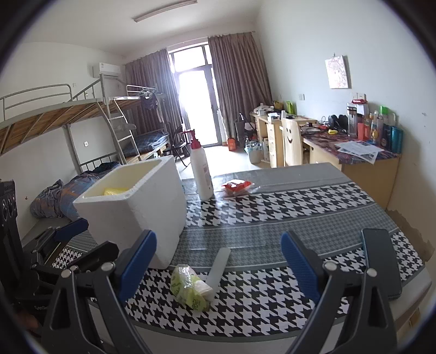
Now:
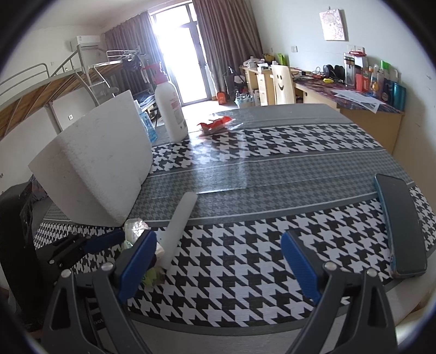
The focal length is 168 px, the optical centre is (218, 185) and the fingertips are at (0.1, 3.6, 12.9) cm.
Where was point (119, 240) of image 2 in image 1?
[168, 280]
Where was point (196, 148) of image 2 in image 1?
[223, 209]
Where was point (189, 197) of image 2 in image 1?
[224, 251]
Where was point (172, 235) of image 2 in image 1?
[214, 278]
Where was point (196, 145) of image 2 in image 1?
[223, 206]
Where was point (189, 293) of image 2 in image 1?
[229, 316]
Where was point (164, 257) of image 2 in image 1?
[210, 293]
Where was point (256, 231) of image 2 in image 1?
[273, 275]
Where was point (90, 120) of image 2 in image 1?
[150, 185]
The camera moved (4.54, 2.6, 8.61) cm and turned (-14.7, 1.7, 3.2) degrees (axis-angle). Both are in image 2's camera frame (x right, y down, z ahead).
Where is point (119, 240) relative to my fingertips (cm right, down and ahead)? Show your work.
Same point in image 1: (168, 280)
Lens distortion: too large to triangulate
Estimated depth ≈ 16.5 cm
Right of the camera ≈ -11.7 cm
Down from the camera ≈ 6.5 cm
From the fingertips = (right, down, depth) − fingertips = (-11.7, 6.5, 16.5) − (0.1, 3.6, 12.9) = (-11.8, 2.9, 3.6) cm
If I closed now, would that point be between the fingertips? no
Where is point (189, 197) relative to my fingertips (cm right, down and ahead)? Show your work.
Same point in image 1: (224, 251)
Lens distortion: small
Without the rotation = (224, 251) rotated by (14.7, -1.7, -3.2) degrees = (221, 205)
Disparity in x = 221 − 189 = 32 px
Pixels from centre = 221 − 218 = 3 px
Depth = (focal length × move right − pixels from centre × move ahead) ÷ disparity = (168 × 4.54 − 3 × 8.61) ÷ 32 = (762.72 − 25.83) ÷ 32 = 736.89 ÷ 32 = 23.0 cm
Right of the camera = (x − centre x) × depth ÷ focal length = (189 − 218) × 23.0 ÷ 168 = -4.0 cm
Down from the camera = (y − centre y) × depth ÷ focal length = (197 − 185) × 23.0 ÷ 168 = 1.6 cm
From the fingertips = (right, down, depth) − fingertips = (-4.0, 1.6, 23.0) − (0.1, 3.6, 12.9) = (-4.1, -2.0, 10.1) cm
If I closed now, would that point be between the fingertips? no
